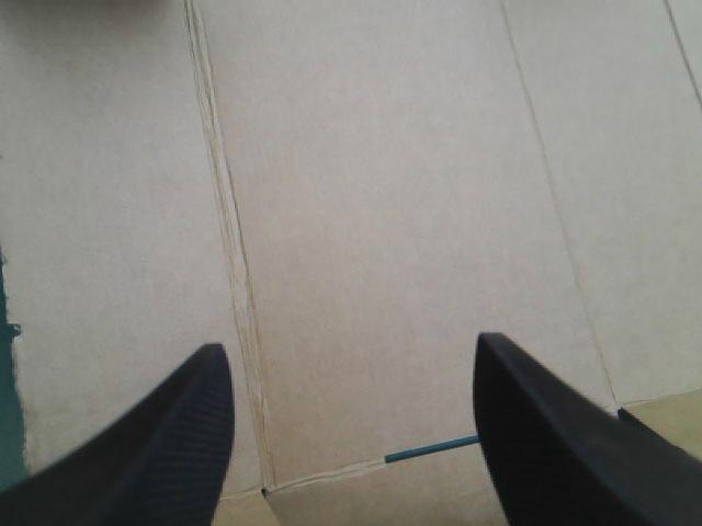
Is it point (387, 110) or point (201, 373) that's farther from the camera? point (387, 110)
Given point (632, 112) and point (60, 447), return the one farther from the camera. point (632, 112)
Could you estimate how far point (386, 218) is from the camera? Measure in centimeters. 31.0 cm
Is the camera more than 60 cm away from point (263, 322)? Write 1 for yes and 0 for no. 0
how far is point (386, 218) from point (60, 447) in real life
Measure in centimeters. 20.8 cm
